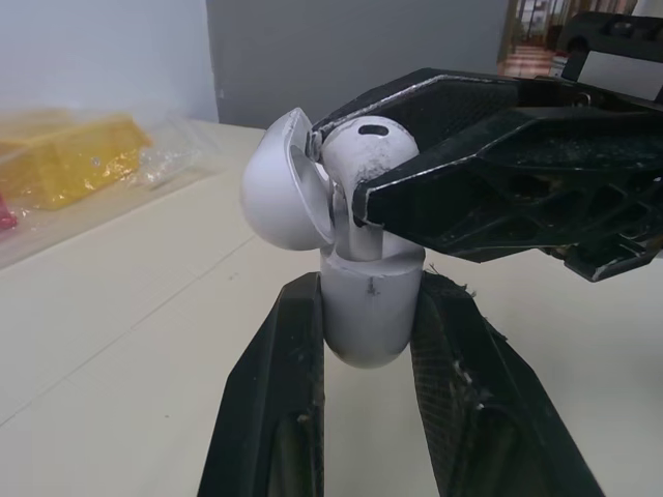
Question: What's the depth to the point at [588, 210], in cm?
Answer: 7.5 cm

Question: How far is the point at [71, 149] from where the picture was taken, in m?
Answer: 0.465 m

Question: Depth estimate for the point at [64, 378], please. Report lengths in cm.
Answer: 23.4 cm

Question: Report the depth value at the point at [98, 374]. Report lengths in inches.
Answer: 9.3 in

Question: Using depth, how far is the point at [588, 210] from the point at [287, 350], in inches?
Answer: 2.4 in

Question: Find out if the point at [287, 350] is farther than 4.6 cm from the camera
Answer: yep

